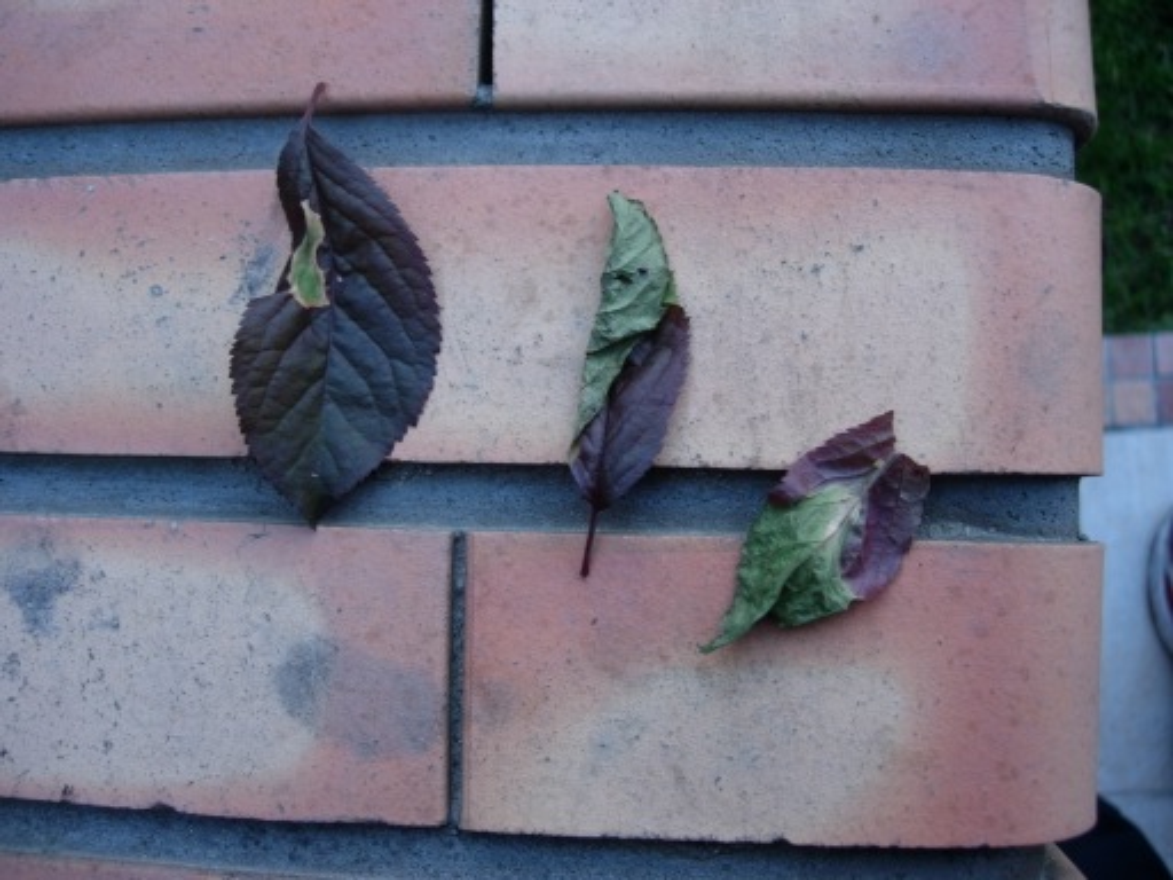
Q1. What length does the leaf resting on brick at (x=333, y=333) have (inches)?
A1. I'd put the leaf resting on brick at (x=333, y=333) at 3.2 inches.

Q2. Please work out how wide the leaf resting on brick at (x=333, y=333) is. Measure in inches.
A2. About 1.4 inches.

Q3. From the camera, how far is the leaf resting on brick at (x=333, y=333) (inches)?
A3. The leaf resting on brick at (x=333, y=333) sits about 12.6 inches away.

